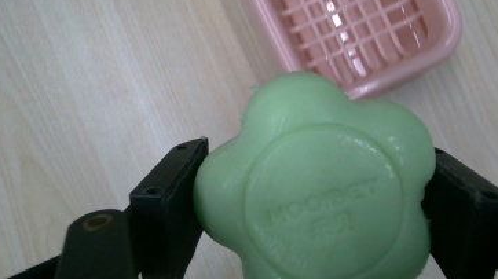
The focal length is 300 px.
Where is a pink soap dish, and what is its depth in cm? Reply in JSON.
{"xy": [361, 26], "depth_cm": 14.9}
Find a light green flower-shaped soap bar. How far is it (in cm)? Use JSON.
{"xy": [308, 187], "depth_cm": 6.7}
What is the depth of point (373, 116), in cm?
7.1
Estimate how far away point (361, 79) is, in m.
0.148
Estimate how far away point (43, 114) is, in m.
0.164
